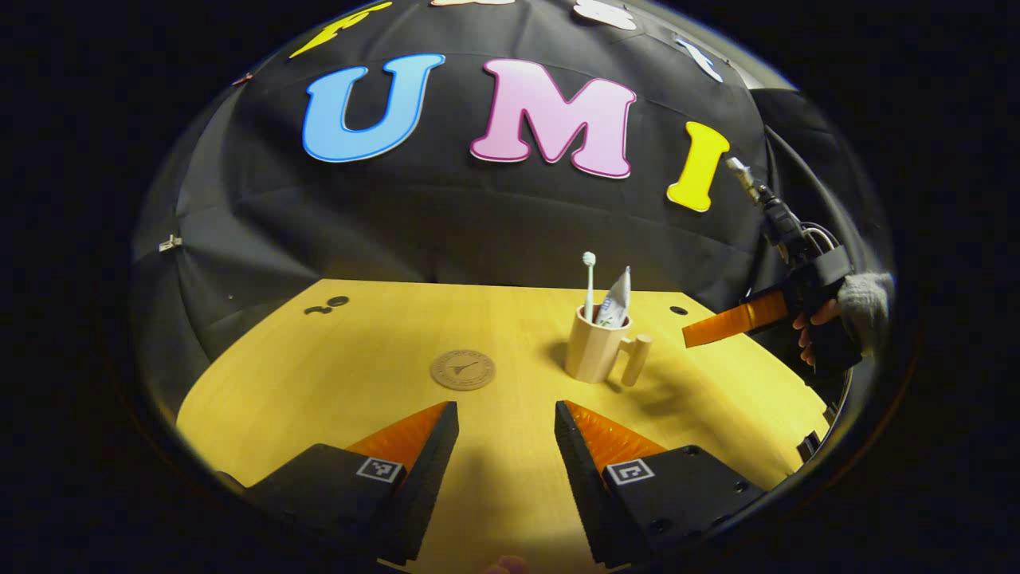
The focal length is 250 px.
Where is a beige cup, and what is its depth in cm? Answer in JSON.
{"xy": [594, 351], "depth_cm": 29.0}
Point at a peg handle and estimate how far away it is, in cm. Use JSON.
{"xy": [637, 360], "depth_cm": 26.5}
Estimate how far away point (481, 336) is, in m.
0.412
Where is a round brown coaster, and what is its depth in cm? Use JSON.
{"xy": [464, 370], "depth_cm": 32.6}
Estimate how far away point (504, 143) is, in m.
0.423
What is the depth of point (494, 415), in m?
0.255
